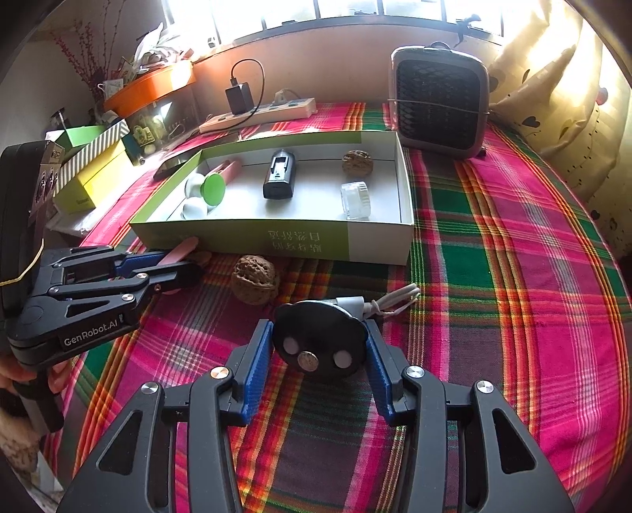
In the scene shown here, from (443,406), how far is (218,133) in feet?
1.816

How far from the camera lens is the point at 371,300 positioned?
0.140 meters

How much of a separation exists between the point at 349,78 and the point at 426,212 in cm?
44.8

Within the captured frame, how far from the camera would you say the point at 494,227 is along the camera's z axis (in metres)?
0.160

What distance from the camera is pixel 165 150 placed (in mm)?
474

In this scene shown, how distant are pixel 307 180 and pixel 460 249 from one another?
6.04 inches

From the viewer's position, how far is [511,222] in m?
0.162

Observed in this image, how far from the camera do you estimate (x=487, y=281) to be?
13.3 cm

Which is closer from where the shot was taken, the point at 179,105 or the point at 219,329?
the point at 219,329

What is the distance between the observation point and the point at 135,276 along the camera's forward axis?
120 mm

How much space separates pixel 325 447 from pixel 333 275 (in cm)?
10.3

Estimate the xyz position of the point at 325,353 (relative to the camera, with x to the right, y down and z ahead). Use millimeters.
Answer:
(5, 41, 107)

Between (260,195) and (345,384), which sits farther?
(260,195)

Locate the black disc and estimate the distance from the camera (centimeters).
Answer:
[320,341], 10.7 centimeters

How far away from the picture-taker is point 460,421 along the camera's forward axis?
0.200 ft

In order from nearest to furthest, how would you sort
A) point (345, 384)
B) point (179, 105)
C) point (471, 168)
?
point (345, 384), point (471, 168), point (179, 105)

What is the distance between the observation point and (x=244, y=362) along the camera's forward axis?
8.5cm

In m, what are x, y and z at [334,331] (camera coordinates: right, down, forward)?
(0.009, 0.029, 0.104)
